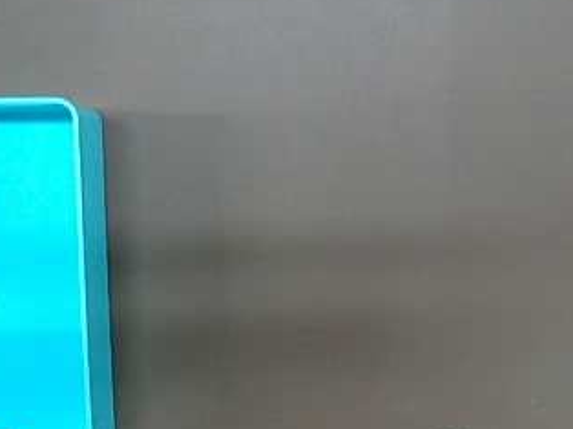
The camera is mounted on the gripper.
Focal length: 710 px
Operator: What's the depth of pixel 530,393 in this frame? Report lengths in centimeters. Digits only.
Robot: 63.5
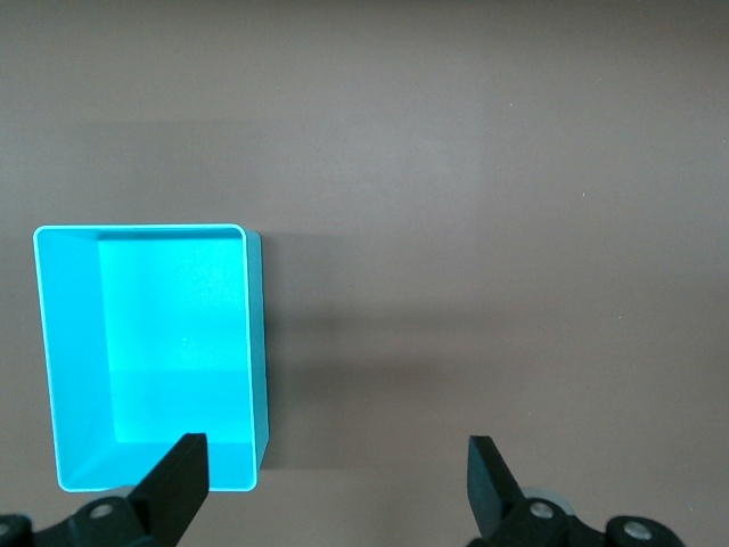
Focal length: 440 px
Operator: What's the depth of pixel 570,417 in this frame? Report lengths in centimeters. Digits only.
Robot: 62.5
